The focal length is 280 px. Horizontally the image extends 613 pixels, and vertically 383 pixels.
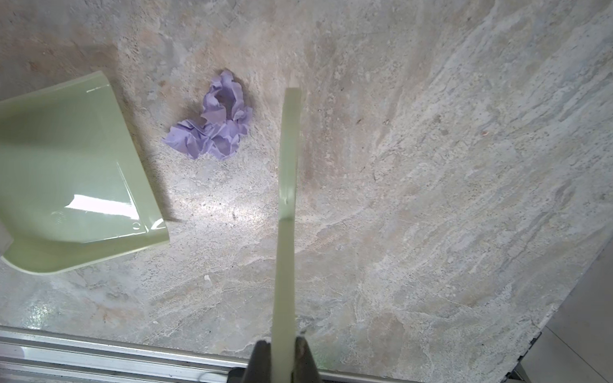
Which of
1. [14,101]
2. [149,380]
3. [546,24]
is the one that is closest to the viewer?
[14,101]

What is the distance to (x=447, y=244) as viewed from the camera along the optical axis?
29.3cm

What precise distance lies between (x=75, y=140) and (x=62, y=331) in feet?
0.69

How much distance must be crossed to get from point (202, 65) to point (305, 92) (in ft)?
0.27

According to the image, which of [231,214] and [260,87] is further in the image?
[231,214]

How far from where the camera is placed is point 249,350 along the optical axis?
31.2 centimetres

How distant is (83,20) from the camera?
0.18 m

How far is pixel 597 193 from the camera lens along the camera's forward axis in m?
0.29

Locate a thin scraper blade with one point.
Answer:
(288, 188)

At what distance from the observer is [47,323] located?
0.26 m

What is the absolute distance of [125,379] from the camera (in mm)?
302

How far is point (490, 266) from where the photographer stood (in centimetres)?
31.0

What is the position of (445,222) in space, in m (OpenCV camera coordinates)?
(0.131, 0.029, 0.283)

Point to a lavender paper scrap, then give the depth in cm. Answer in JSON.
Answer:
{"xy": [213, 122], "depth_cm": 21.1}

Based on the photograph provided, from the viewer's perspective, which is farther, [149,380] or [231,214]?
[149,380]

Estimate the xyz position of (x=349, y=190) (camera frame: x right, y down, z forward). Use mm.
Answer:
(36, 0, 257)

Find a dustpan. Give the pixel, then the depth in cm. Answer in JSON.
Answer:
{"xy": [50, 176], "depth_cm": 21.0}

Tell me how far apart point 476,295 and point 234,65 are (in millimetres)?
328

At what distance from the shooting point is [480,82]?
240 millimetres

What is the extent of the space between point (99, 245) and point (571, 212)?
45.0 cm
